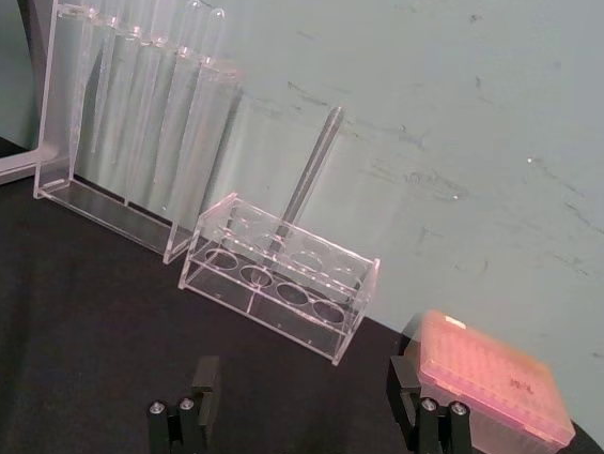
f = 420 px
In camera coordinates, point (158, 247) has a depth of 0.397 m.
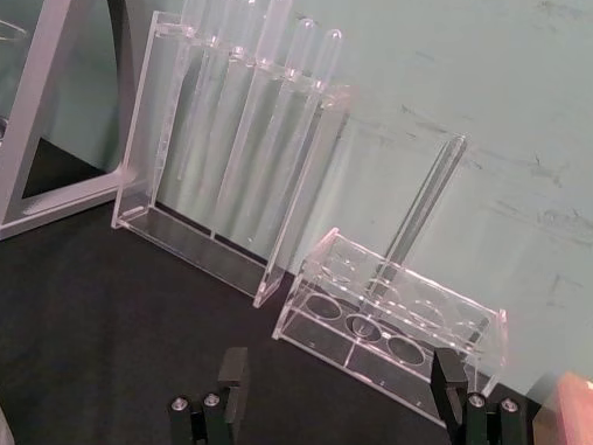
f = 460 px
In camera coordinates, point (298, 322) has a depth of 0.364 m.
